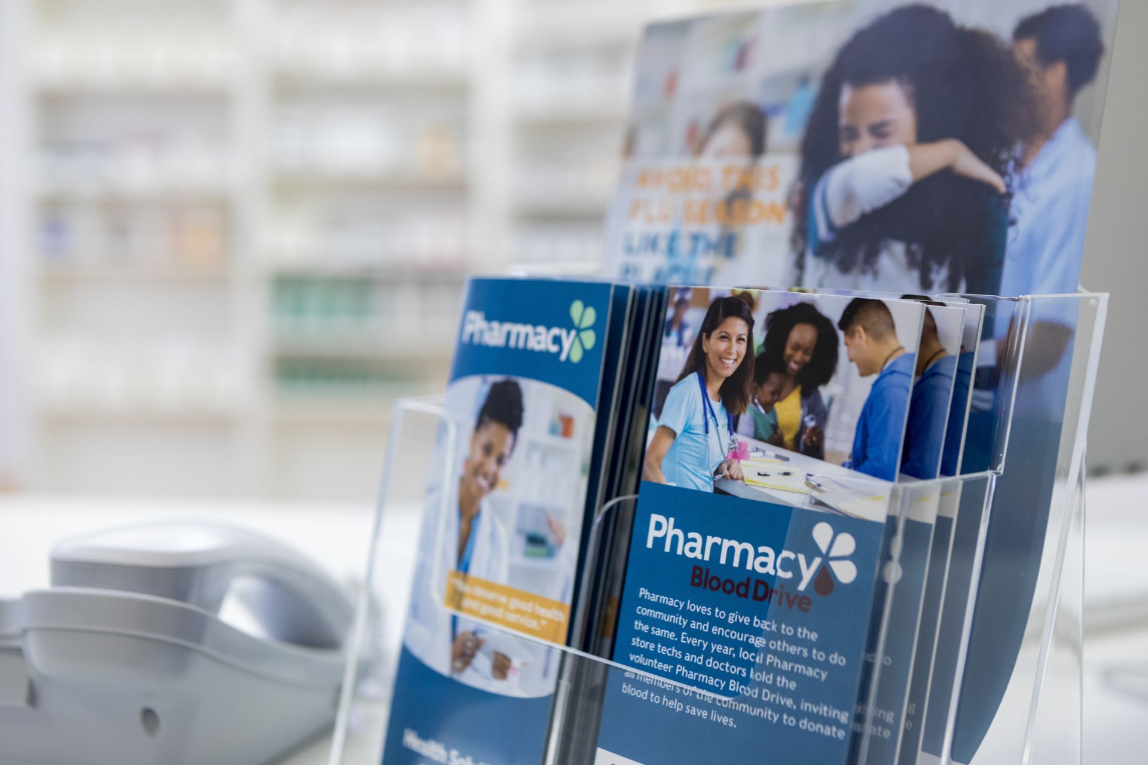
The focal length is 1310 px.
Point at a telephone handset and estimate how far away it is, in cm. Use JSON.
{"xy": [213, 575], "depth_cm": 72.5}
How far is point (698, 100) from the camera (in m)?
0.809
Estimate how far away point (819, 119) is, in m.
0.743
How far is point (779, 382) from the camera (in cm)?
60.6
